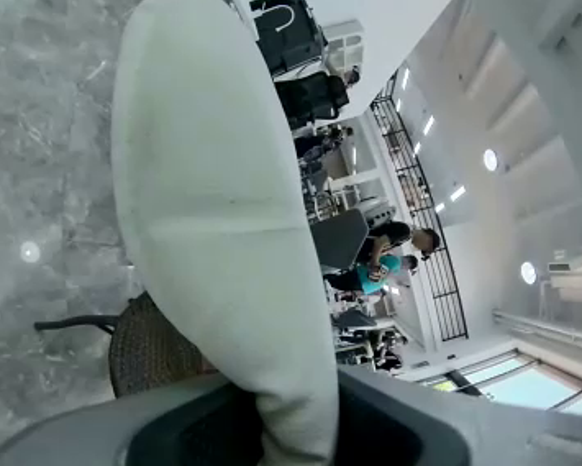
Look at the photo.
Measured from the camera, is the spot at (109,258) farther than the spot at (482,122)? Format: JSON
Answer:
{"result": false}
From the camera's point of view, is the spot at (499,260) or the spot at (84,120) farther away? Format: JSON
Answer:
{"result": "spot at (499,260)"}
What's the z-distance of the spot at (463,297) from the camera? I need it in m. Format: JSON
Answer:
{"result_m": 5.50}
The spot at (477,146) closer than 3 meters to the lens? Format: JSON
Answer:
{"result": false}
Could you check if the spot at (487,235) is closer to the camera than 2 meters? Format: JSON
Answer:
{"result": false}
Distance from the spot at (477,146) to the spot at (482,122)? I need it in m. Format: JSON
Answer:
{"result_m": 0.78}
